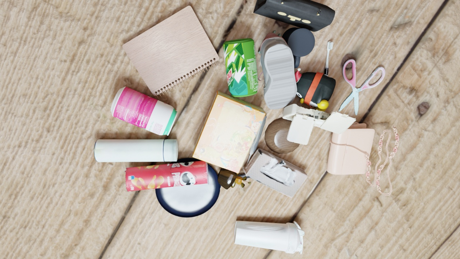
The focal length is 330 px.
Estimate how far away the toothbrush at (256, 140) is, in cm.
99.0
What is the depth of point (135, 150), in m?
0.918
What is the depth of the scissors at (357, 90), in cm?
96.0
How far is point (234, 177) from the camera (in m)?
0.956
